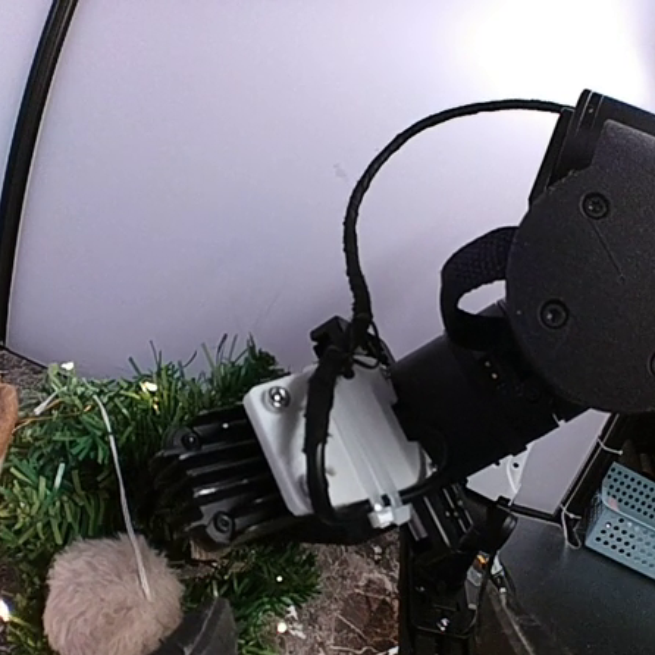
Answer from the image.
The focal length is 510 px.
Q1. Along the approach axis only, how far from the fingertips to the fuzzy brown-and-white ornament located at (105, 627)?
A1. 0.024 m.

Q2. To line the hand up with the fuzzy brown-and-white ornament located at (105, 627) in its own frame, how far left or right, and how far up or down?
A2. 0.081 m left and 0.049 m down.

